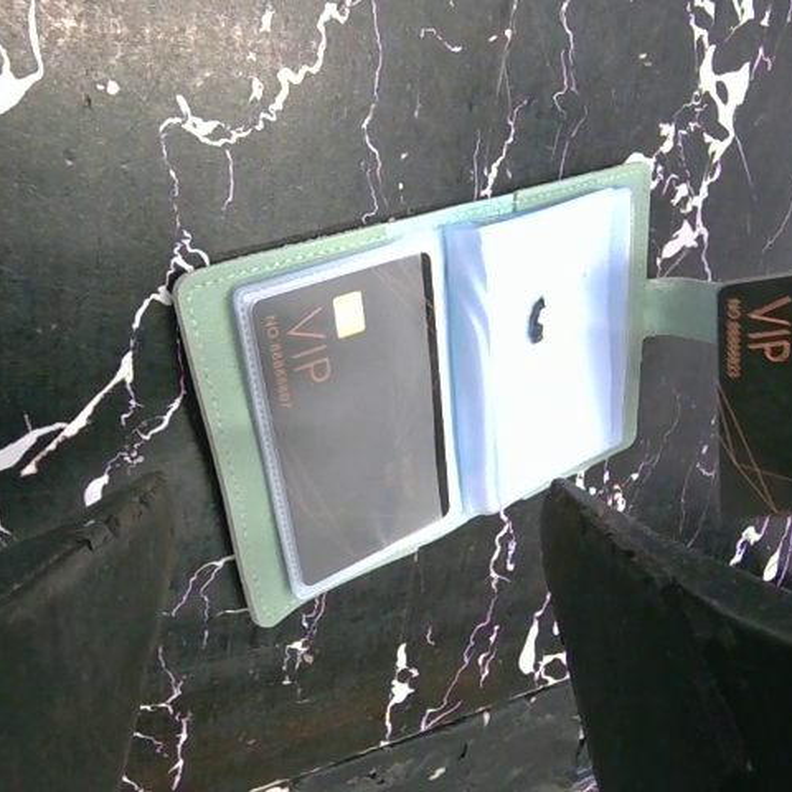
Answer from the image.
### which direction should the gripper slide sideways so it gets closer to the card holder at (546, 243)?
Right.

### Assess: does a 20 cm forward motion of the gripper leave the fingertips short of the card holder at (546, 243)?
No.

